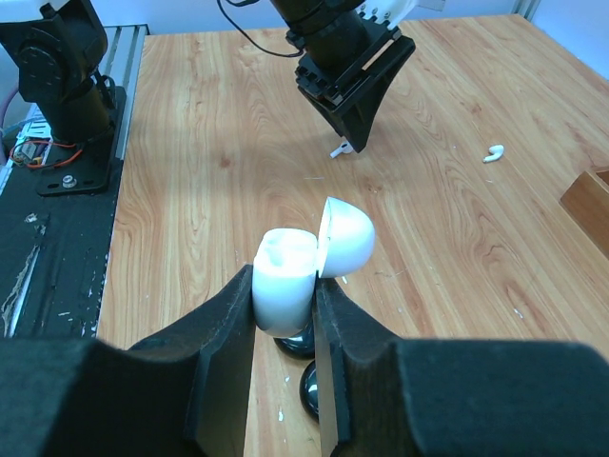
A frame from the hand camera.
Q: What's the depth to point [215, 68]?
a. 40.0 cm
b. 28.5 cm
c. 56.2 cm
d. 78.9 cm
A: c.
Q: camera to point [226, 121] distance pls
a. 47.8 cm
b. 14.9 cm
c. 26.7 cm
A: a.
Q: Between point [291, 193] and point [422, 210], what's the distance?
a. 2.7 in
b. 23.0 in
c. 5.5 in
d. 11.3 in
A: c.
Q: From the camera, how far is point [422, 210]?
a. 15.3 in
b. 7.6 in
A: a.
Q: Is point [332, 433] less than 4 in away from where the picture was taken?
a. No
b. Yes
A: b.
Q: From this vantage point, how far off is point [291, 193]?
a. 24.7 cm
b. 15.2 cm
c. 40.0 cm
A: c.
